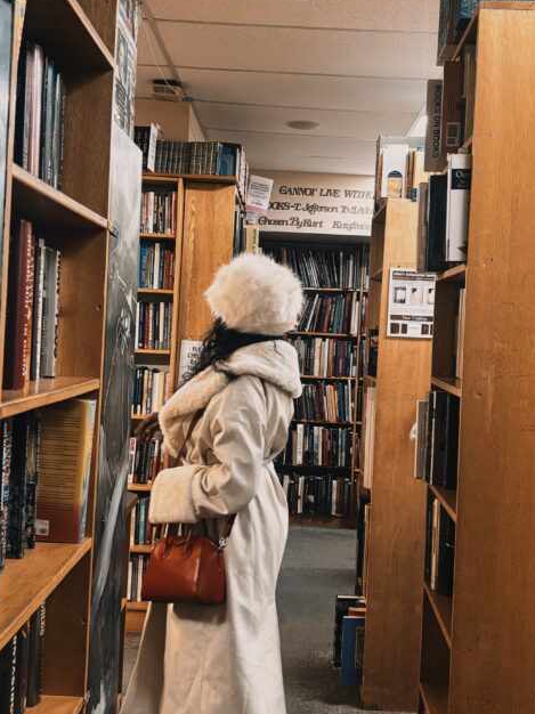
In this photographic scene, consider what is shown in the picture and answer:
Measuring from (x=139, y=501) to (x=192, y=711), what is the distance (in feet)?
6.11

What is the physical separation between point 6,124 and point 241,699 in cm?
179

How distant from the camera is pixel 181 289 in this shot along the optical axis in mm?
4334

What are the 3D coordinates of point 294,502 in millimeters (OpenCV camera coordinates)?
(217, 1143, 7034)

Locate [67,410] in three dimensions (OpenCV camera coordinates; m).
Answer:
(-0.35, 0.09, 1.59)

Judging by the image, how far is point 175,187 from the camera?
437 centimetres

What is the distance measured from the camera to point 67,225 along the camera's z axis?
5.38 feet

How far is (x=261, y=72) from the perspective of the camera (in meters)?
4.16

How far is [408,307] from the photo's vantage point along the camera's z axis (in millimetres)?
3476

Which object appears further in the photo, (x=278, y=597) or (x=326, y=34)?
(x=278, y=597)

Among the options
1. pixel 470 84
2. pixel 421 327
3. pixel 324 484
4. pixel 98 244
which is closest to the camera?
pixel 98 244

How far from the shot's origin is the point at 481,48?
5.91 ft

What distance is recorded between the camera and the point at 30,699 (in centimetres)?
159

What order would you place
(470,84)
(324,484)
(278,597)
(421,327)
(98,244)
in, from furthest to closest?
1. (324,484)
2. (278,597)
3. (421,327)
4. (470,84)
5. (98,244)

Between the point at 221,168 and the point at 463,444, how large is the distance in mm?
2878

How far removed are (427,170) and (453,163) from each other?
0.68m

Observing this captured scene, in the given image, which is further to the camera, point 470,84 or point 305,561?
point 305,561

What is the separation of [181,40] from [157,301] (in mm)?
1260

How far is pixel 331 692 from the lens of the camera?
366 centimetres

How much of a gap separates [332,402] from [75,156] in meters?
5.43

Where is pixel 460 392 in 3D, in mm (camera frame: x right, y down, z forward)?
(410, 76, 1889)

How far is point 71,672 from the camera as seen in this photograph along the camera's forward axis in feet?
5.47

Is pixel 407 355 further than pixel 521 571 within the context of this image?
Yes
